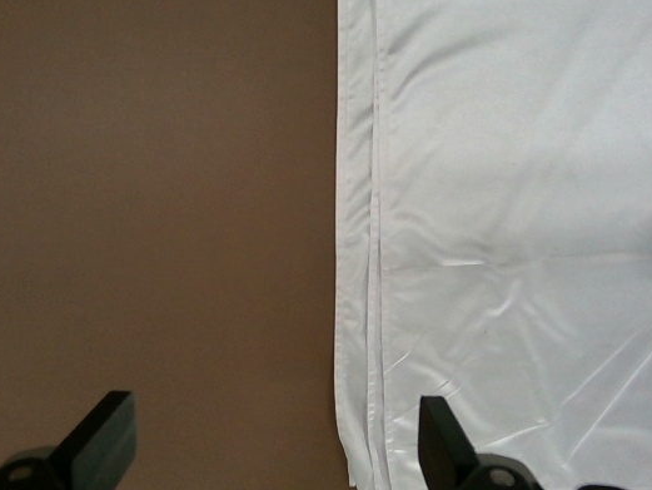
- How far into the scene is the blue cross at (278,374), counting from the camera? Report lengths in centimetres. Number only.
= can't see any blue cross
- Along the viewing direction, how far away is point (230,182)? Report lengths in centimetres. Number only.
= 58.1
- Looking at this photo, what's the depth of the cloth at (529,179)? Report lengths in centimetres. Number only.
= 59.3
